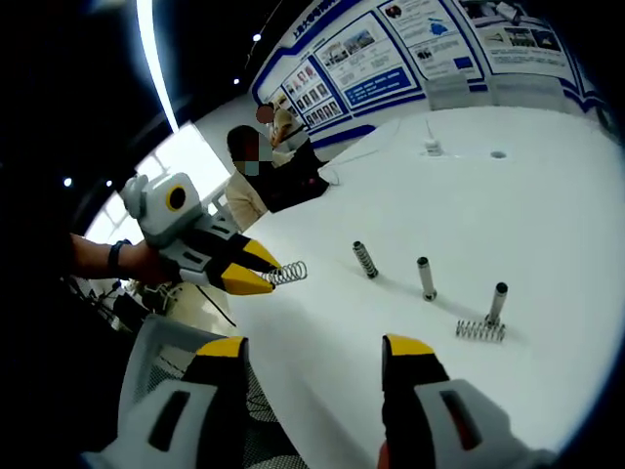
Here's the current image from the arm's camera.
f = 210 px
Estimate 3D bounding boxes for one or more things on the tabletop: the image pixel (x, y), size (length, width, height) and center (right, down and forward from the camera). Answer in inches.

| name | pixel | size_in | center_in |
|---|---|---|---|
| metal pin | [429, 291] | [0.5, 0.4, 2.3] | [4.5, 1.9, 7.0] |

